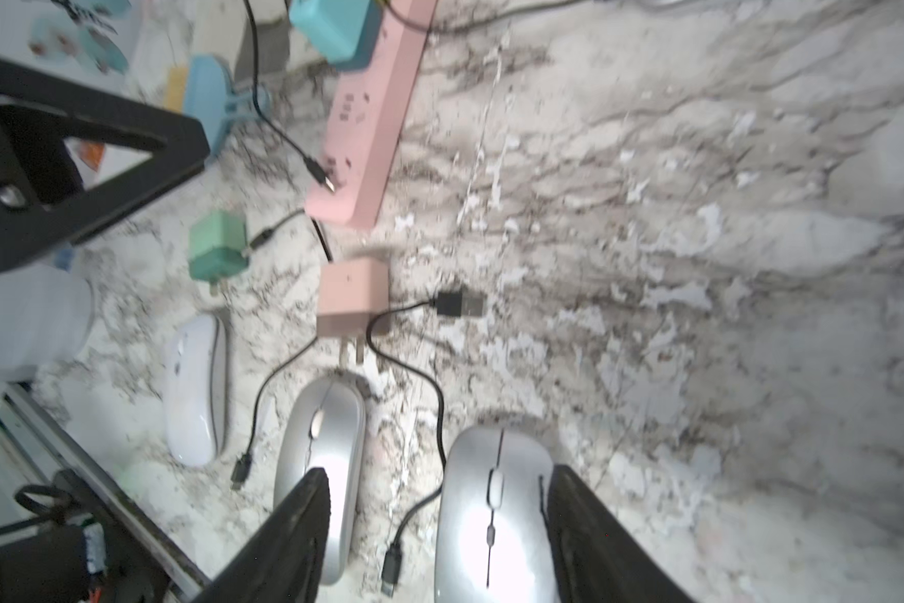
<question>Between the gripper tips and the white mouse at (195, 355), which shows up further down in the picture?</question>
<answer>the gripper tips</answer>
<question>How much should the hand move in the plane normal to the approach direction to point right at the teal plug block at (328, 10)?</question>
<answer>left 0.058 meters, then up 0.134 meters</answer>
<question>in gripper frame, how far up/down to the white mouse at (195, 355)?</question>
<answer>down 0.072 meters</answer>
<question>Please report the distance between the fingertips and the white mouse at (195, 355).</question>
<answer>about 0.250 meters</answer>
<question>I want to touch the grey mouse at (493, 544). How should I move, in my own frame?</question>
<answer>right 0.028 meters, then down 0.075 meters, then forward 0.029 meters</answer>
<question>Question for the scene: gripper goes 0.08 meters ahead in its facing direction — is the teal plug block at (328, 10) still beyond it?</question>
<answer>yep</answer>
